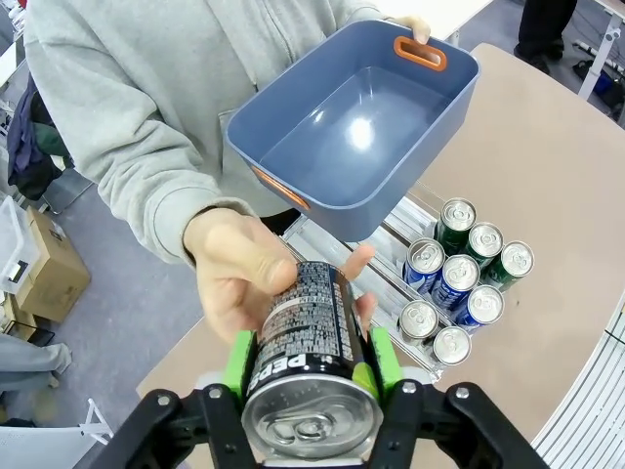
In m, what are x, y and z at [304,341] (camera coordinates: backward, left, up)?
(-0.119, 0.003, -0.036)

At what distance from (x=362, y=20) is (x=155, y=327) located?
1635mm

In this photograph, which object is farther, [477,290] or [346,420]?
[477,290]

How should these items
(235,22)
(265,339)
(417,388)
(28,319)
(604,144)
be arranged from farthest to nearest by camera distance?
(28,319), (604,144), (235,22), (265,339), (417,388)

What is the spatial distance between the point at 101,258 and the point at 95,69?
6.045 feet

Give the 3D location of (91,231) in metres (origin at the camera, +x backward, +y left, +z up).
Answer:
(-1.933, 1.419, 0.040)

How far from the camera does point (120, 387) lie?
1498 millimetres

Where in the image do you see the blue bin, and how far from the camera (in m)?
(361, 128), 0.456 m

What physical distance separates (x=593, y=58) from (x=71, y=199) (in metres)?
3.961

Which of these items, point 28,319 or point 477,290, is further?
point 28,319

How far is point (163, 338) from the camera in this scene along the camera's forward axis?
61.68 inches

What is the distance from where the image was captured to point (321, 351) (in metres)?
0.113

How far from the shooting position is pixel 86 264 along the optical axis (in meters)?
1.839

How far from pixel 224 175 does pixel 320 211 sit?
0.885 feet

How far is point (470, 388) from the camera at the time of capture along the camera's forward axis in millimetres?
99

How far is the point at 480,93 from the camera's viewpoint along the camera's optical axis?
0.707m

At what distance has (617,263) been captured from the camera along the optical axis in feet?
1.670

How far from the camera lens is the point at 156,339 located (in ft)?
5.155
